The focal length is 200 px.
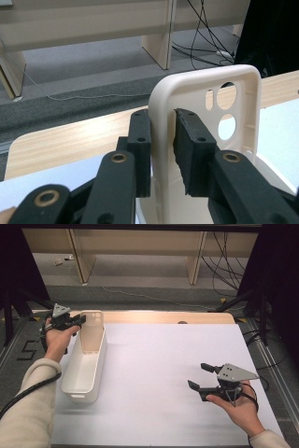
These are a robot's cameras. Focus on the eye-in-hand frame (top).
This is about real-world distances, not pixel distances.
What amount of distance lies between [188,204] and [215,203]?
0.08m

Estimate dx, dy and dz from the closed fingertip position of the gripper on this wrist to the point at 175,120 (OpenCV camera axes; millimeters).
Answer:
(7, -3, 1)

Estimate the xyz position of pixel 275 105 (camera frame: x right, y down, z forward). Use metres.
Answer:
(0.215, -0.010, 0.350)

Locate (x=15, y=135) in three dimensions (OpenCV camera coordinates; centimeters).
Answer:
(-83.6, 14.8, 123.9)

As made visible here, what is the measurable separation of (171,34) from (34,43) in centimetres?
100.0

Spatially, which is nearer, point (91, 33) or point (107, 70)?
point (91, 33)

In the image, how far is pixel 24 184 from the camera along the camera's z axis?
231 mm

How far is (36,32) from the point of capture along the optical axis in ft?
4.24

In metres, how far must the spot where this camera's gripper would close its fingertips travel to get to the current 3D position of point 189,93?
0.03

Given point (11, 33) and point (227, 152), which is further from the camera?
point (11, 33)

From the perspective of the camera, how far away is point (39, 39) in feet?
4.35

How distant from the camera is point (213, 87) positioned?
0.14 metres

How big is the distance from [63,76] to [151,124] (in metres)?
1.86

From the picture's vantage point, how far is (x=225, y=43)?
2.19 m

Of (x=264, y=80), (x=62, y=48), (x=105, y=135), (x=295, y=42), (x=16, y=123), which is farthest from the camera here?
(x=62, y=48)

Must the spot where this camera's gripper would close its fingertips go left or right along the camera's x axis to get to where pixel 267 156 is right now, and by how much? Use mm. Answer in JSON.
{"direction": "right", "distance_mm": 147}

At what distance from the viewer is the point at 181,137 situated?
9.2cm

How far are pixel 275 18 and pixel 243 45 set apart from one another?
223mm

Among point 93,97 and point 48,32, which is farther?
point 93,97

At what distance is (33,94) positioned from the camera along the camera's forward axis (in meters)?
1.55

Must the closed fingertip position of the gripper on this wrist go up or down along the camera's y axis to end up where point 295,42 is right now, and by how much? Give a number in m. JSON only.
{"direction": "up", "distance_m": 0.417}

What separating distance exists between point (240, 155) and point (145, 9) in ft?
5.17

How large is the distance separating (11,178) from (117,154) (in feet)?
0.86

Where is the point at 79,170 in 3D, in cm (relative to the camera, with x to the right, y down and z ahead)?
(-8.7, 7.2, 24.8)

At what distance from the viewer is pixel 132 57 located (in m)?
2.05

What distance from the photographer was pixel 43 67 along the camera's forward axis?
6.171 ft

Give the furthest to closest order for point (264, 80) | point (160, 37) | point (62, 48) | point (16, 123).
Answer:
point (62, 48), point (160, 37), point (16, 123), point (264, 80)
